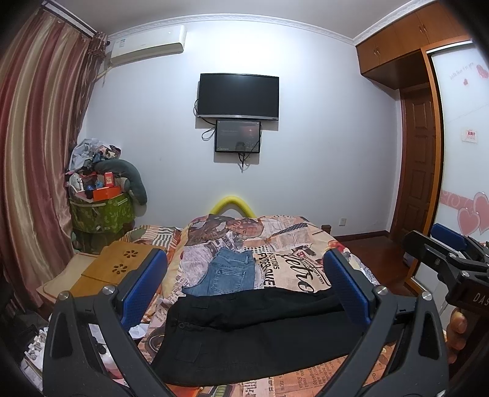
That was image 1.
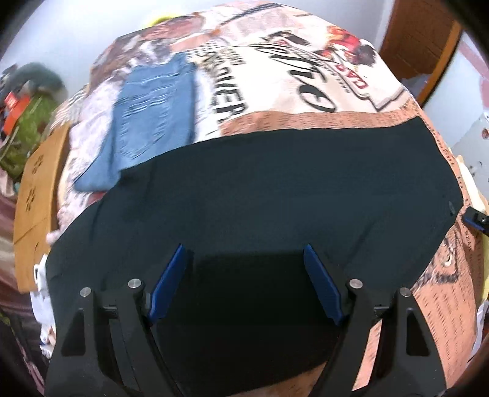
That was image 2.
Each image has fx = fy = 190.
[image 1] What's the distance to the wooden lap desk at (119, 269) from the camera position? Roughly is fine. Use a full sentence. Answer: The distance between the lens and the wooden lap desk at (119, 269) is 0.6 m.
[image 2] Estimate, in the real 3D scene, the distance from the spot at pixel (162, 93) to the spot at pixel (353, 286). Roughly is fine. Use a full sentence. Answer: The 3D distance between the spot at pixel (162, 93) and the spot at pixel (353, 286) comes to 0.4 m.
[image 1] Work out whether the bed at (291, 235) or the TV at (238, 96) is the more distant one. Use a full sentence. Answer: Of the bed at (291, 235) and the TV at (238, 96), the one sitting further away is the TV.
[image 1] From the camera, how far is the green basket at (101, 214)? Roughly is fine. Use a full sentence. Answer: The estimated depth of the green basket at (101, 214) from the camera is 1.2 m.
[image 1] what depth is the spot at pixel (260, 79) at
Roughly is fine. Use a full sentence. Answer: The camera is separated from the spot at pixel (260, 79) by 1.5 m.
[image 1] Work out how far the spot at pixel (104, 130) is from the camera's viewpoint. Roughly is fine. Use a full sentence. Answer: The range from the camera to the spot at pixel (104, 130) is 1.5 m.
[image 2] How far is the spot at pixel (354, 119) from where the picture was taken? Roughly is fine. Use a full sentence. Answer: The range from the camera to the spot at pixel (354, 119) is 0.2 m.
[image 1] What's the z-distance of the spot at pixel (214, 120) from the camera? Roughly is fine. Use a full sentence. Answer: Seen from the camera, the spot at pixel (214, 120) lies at a depth of 1.6 m.
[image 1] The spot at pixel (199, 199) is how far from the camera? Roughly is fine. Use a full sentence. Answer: From the lens, the spot at pixel (199, 199) is about 1.7 m away.
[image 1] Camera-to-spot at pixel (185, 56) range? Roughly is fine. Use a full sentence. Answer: The spot at pixel (185, 56) lies at roughly 1.4 m from the camera.
